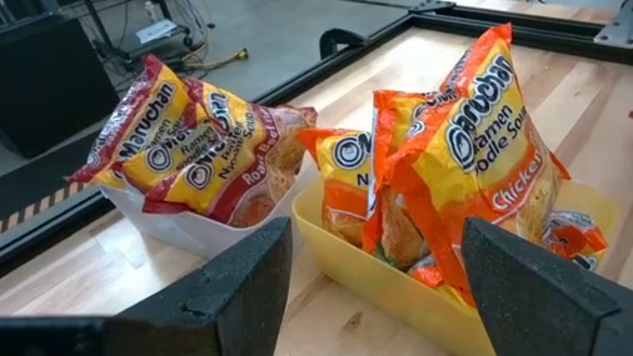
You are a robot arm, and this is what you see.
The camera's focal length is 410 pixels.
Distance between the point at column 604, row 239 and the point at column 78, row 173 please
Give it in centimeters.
37 cm
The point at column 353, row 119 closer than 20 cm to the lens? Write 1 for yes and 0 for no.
0
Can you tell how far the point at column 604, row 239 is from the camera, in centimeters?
22 cm
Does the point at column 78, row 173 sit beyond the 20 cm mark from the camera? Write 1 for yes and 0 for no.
1
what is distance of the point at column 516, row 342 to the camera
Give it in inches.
3 in
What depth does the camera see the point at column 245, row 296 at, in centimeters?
7 cm
